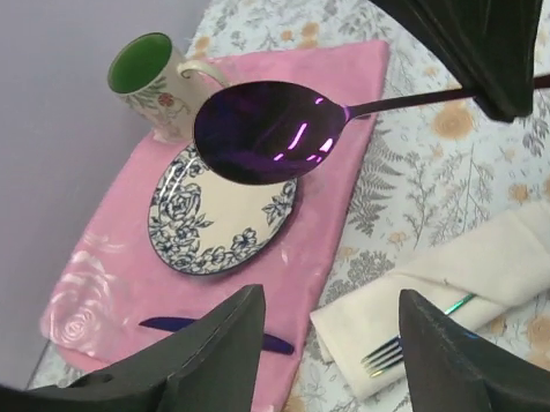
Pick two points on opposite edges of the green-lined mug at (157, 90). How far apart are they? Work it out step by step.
Real size ~ 9.8 cm
Edge pixels: (141, 115), (182, 55)
Apparent size = sqrt((182 - 141)**2 + (115 - 55)**2) = 73 px
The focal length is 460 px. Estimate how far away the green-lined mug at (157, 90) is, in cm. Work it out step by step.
Depth = focal length * real size / apparent size = 460 * 9.8 / 73 = 61.8 cm
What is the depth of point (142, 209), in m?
0.61
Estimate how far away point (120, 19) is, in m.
0.66
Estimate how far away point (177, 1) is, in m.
0.75
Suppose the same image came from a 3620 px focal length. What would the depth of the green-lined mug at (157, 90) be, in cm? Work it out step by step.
Depth = focal length * real size / apparent size = 3620 * 9.8 / 73 = 486.0 cm
